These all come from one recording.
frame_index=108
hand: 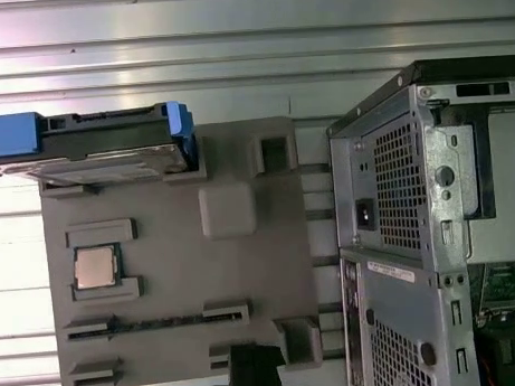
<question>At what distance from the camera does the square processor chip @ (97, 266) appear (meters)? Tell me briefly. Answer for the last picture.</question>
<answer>Roughly 0.348 m from the viewpoint.</answer>
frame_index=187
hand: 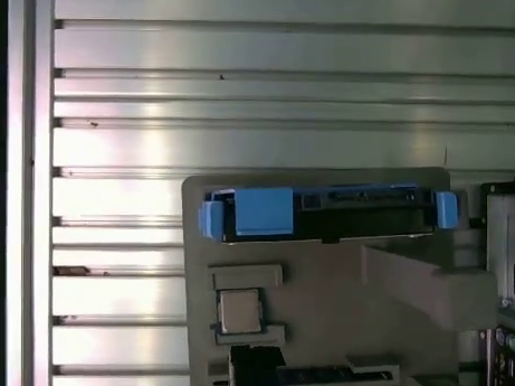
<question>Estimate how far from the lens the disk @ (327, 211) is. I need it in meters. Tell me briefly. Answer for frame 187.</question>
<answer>Maybe 0.208 m.</answer>
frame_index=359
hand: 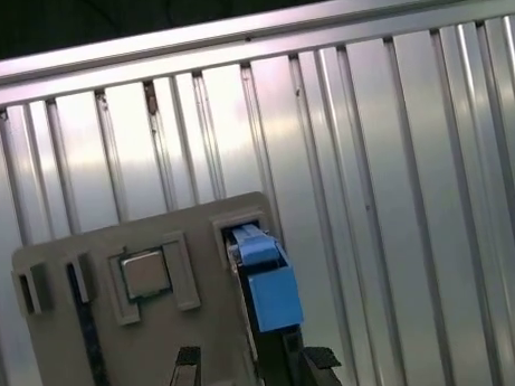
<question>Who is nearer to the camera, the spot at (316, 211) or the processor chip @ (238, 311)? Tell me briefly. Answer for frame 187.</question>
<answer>Closer: the spot at (316, 211)</answer>
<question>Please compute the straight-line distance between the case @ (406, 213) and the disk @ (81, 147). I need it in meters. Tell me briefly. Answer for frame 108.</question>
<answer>Around 0.186 m.</answer>
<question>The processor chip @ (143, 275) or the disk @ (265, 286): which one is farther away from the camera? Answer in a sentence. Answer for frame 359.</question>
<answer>My answer is the processor chip.</answer>
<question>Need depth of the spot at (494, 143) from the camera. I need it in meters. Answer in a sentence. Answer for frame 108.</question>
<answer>The depth is 0.233 m.</answer>
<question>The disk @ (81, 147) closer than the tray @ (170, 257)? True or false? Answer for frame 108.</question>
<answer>true</answer>
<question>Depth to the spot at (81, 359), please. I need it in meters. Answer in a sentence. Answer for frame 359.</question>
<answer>It's roughly 0.339 m from the lens.</answer>
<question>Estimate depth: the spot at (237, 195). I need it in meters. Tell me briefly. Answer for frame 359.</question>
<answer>Estimated at 0.360 m.</answer>
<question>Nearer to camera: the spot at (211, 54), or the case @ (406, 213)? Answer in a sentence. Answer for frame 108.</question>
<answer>The case @ (406, 213) sits closer.</answer>
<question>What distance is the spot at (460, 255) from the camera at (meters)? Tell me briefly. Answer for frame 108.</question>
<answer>Around 0.216 m.</answer>
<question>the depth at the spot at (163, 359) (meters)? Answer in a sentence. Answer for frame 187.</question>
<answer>Its depth is about 0.353 m.</answer>
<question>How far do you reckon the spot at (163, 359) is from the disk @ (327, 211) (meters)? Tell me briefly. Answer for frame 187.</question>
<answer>roughly 0.220 m</answer>
